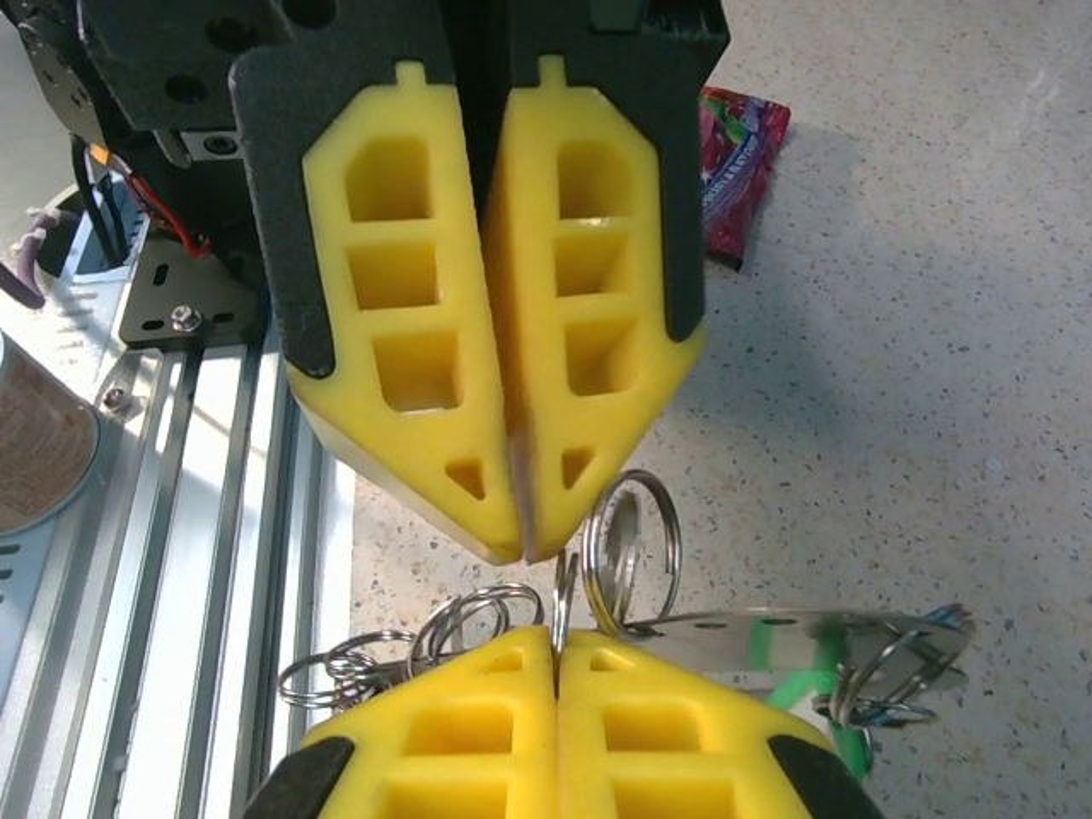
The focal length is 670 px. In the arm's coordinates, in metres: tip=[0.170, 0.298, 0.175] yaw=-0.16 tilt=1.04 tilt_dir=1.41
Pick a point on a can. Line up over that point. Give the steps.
Can: pixel (46, 425)
Spot straight below the gripper: (555, 778)
Gap right in the picture ≈ -0.204 m
Gap up in the picture ≈ 0.122 m
Picture right, in the arm's axes = (cos(yaw), sin(yaw)) = (cos(-0.16), sin(-0.16)) = (0.987, -0.159)
Picture up, in the arm's axes = (-sin(yaw), cos(yaw)) = (0.159, 0.987)
Move = gap right × picture right + gap up × picture up = -0.204 × (0.987, -0.159) + 0.122 × (0.159, 0.987) = (-0.182, 0.153) m
Goal = tip + move = (0.170, 0.298) + (-0.182, 0.153) = (-0.012, 0.451) m
Distance to move = √((-0.182)² + 0.153²) = 0.238 m
Lined up before moving (within 0.02 m)? 0.238 ≥ 0.02, so no
